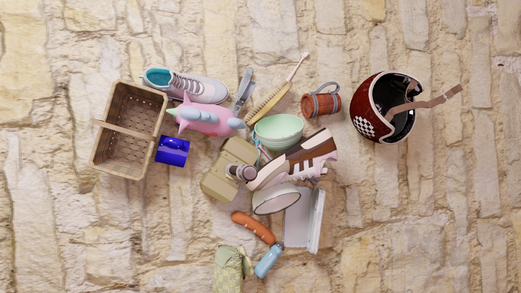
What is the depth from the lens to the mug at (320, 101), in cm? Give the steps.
Opposite edges: (300, 100), (341, 100)
Real size parallel to the image plane ≈ 13.0 cm
Apparent size = 341 - 300 = 41 px
Focal length ≈ 370 px
Depth = focal length × real size / apparent size = 370 × 13.0 / 41 = 117.3 cm
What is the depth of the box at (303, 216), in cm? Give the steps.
Opposite edges: (307, 186), (299, 247)
Real size parallel to the image plane ≈ 19.4 cm
Apparent size = √((307 - 299)² + (247 - 186)²) = 62 px
Depth = focal length × real size / apparent size = 370 × 19.4 / 62 = 115.8 cm
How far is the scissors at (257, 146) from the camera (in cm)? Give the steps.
Opposite edges: (252, 130), (258, 166)
Real size parallel to the image plane ≈ 11.9 cm
Apparent size = √((258 - 252)² + (166 - 130)²) = 36 px
Depth = focal length × real size / apparent size = 370 × 11.9 / 36 = 122.3 cm
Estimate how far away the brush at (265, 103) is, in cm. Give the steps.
Opposite edges: (246, 124), (290, 82)
Real size parallel to the image plane ≈ 19.1 cm
Apparent size = √((290 - 246)² + (124 - 82)²) = 61 px
Depth = focal length × real size / apparent size = 370 × 19.1 / 61 = 115.9 cm
